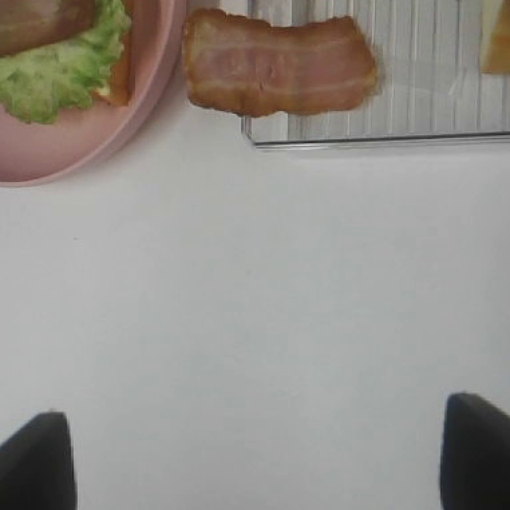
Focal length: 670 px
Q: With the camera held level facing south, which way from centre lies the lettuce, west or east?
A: east
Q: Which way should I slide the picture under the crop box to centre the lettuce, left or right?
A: right
